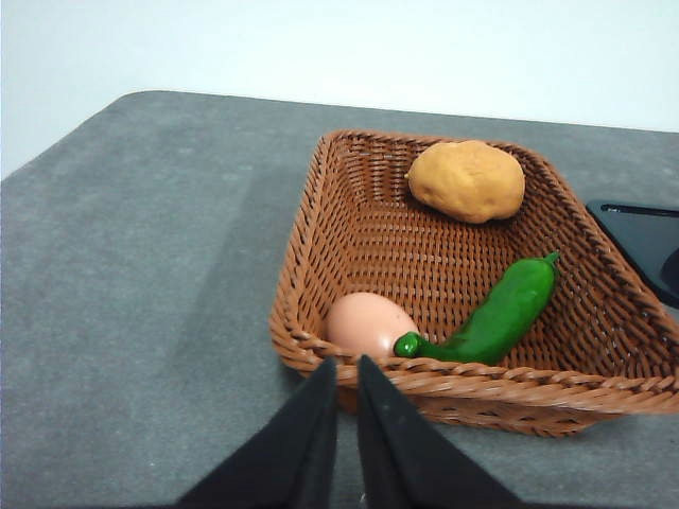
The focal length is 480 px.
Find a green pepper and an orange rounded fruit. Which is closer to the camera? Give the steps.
Green pepper: at (499, 316), depth ≈ 27.1 cm
Orange rounded fruit: at (466, 180), depth ≈ 37.4 cm
Compare the depths: 27.1 < 37.4
Answer: green pepper
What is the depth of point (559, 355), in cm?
28.5
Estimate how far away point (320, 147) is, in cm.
39.8
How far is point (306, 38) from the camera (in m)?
0.660
